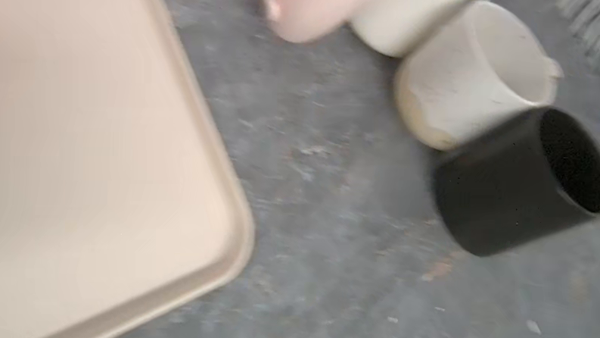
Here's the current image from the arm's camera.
Q1. Scanning the photo from top to bottom, which of the black ceramic mug at pixel 522,182 or the white mug at pixel 477,74 would you reach last?
A1. the black ceramic mug

Q2. Which side of centre, left or right, is the only one the black ceramic mug at pixel 522,182 is absent from?
A2. left

Q3. If the picture were flipped upside down, would the black ceramic mug at pixel 522,182 be above the white mug at pixel 477,74?
A3. yes

